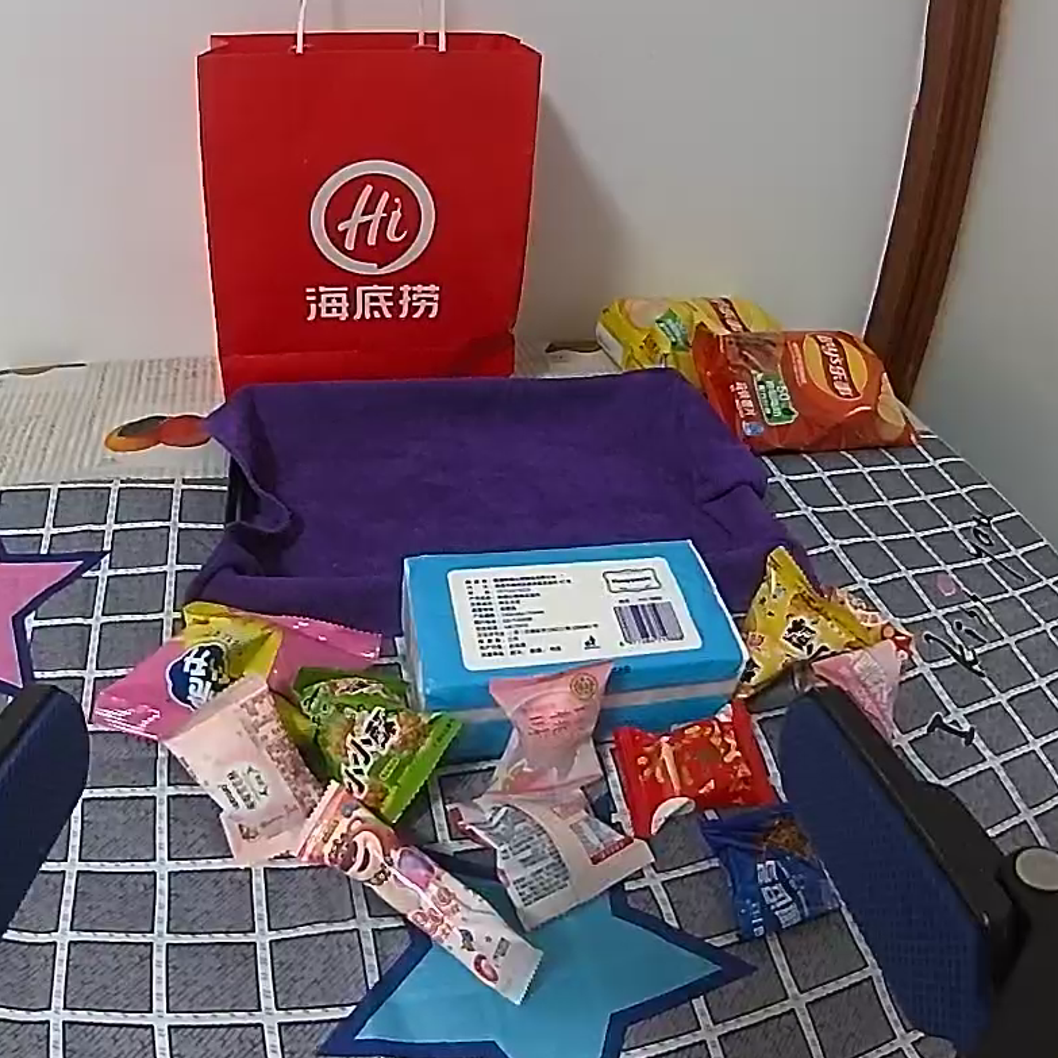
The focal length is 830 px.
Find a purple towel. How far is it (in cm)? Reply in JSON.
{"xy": [356, 476], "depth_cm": 55.6}
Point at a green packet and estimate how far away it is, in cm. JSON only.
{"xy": [379, 745], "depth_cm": 33.6}
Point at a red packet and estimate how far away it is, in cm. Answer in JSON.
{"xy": [708, 764], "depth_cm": 35.3}
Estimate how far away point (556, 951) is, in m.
0.29
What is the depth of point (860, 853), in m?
0.08
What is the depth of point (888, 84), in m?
0.68
